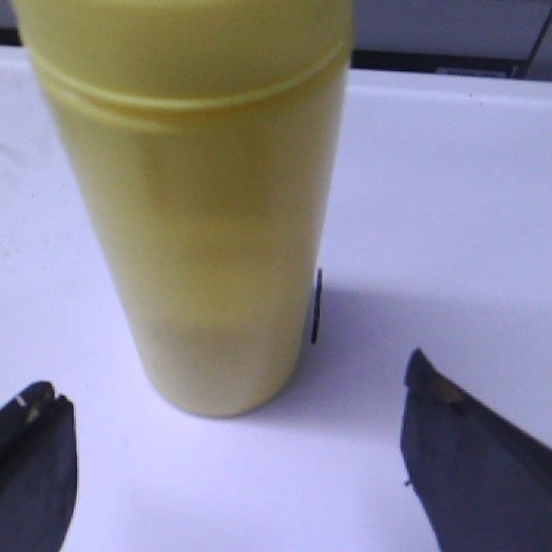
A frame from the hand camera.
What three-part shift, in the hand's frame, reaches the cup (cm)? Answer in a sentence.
Relative to the gripper's fingertips, the cup is positioned 0.7 centimetres left, 6.2 centimetres up and 0.3 centimetres back.

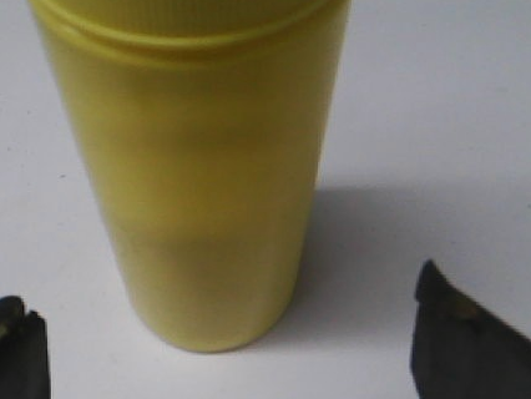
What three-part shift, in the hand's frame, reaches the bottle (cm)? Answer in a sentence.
Relative to the gripper's fingertips, the bottle is positioned 0.7 centimetres left, 6.2 centimetres up and 0.4 centimetres back.

